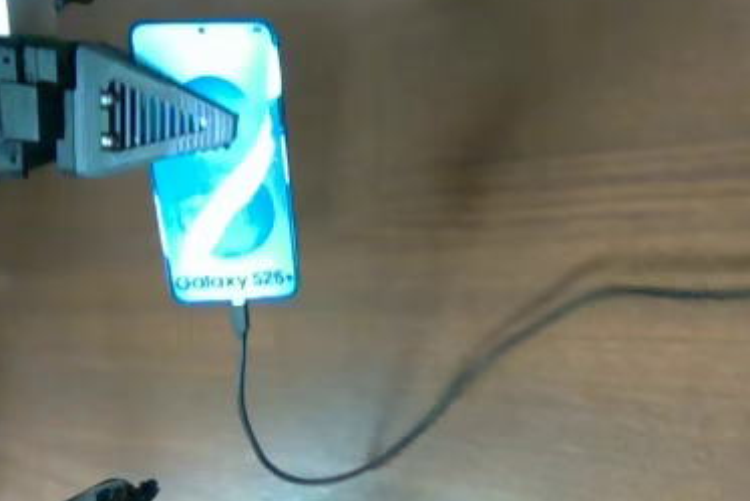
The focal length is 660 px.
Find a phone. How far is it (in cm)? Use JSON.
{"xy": [222, 190], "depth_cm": 37.1}
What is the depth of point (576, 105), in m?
0.385
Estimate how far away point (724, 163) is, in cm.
33.3
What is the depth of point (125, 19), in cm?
70.9
